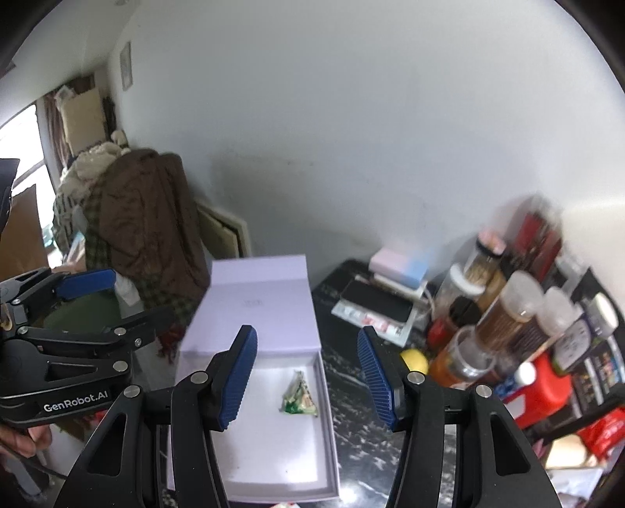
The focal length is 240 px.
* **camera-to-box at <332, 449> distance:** 23.5 cm
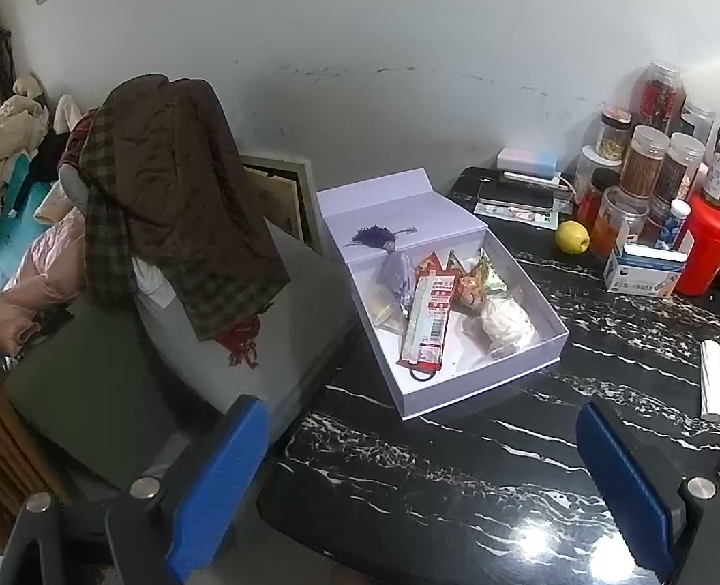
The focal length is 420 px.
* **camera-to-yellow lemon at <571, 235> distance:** 59.3 cm
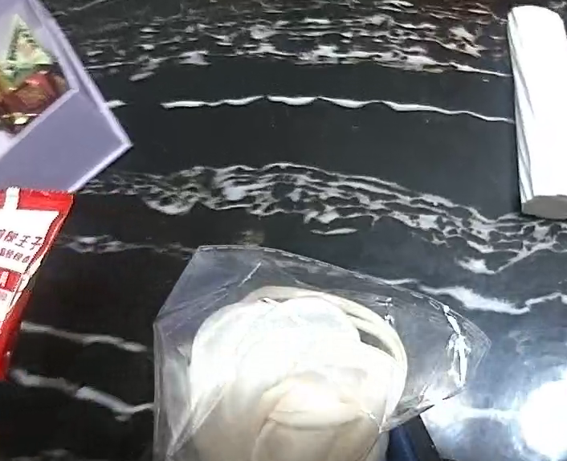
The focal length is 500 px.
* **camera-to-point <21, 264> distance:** 14.2 cm
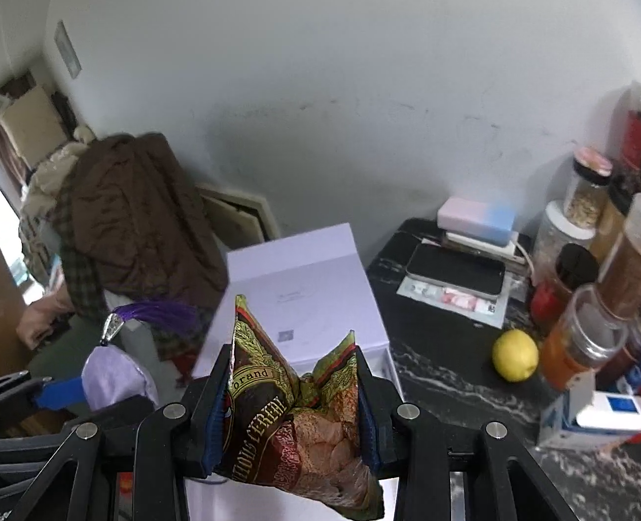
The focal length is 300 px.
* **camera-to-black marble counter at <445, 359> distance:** 32.5 cm
